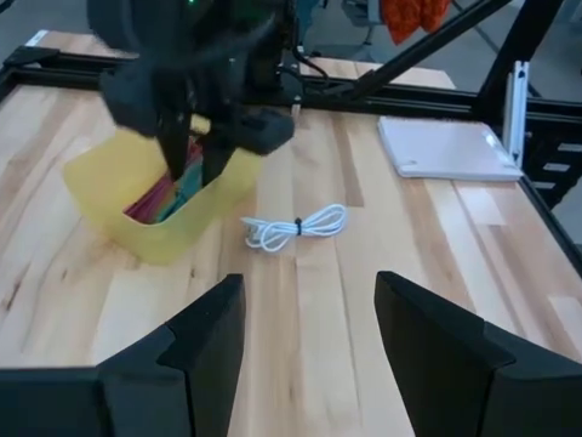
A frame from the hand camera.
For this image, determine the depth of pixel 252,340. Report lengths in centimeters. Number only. 34.0
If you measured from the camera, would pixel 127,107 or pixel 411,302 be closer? pixel 411,302
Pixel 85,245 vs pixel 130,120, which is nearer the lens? pixel 130,120
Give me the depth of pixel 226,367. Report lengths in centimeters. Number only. 7.8
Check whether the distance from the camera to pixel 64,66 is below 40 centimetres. No.
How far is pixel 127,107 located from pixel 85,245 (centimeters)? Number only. 17.7
